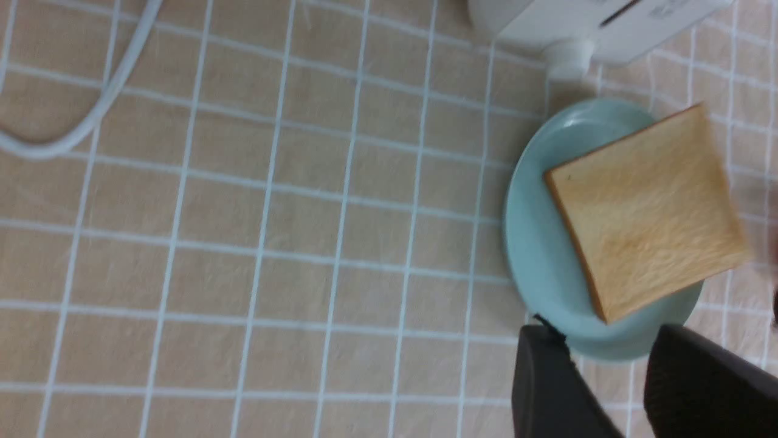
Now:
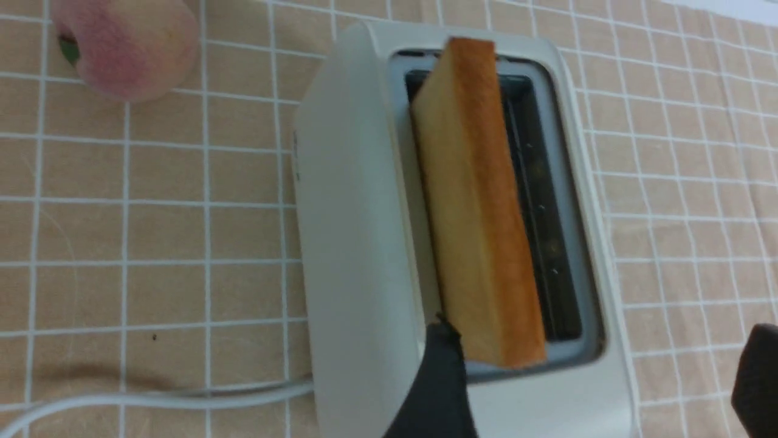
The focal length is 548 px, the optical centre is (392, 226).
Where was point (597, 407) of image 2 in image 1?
out of view
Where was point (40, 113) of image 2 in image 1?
out of view
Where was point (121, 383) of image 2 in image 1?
out of view
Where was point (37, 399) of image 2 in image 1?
out of view
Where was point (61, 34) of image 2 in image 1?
out of view
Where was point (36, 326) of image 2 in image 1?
out of view
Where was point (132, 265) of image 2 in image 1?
out of view
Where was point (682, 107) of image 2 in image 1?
out of view
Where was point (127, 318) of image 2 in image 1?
out of view
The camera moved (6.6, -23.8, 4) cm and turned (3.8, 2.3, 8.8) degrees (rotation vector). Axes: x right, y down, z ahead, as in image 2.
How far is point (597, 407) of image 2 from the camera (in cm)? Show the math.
Same point in image 1: out of view, so can't triangulate
Depth by eye ≈ 25.5 cm
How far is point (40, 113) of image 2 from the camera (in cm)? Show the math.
Same point in image 1: out of view, so can't triangulate
Depth by eye ≈ 35.1 cm
